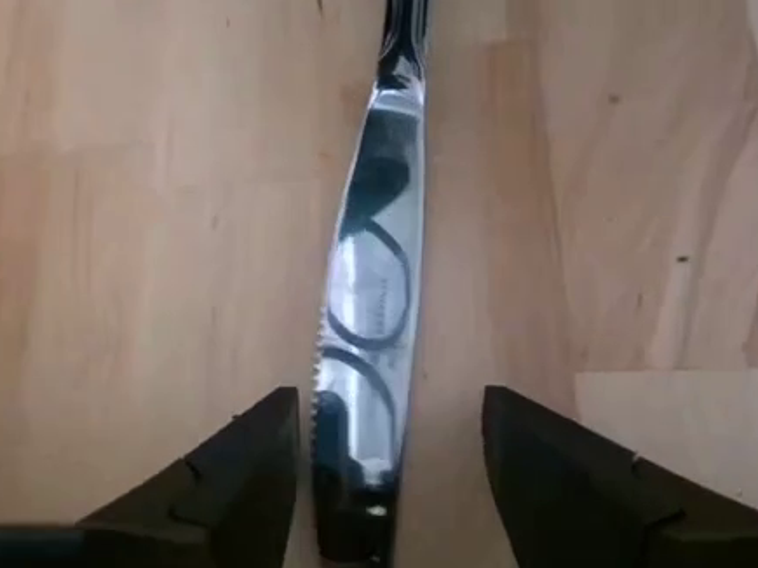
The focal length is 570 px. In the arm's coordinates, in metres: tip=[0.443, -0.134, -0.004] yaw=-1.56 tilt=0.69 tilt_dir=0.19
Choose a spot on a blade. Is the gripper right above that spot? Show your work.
Blade: pixel (370, 316)
Going straight down, the gripper lands at: (395, 417)
Error right in the picture ≈ -0.004 m
Error up in the picture ≈ 0.020 m
Picture right, in the arm's axes = (cos(yaw), sin(yaw)) = (cos(-1.56), sin(-1.56)) = (0.011, -1.000)
Picture up, in the arm's axes = (-sin(yaw), cos(yaw)) = (1.000, 0.011)
Move = error right * picture right + error up * picture up = -0.004 * (0.011, -1.000) + 0.020 * (1.000, 0.011) = (0.020, 0.004) m
Target = tip + move = (0.443, -0.134) + (0.020, 0.004) = (0.463, -0.130) m
Length of the move = sqrt(0.020^2 + 0.004^2) = 0.02040 m
Lined up (within 0.02 m)? 0.02040 >= 0.02, so no
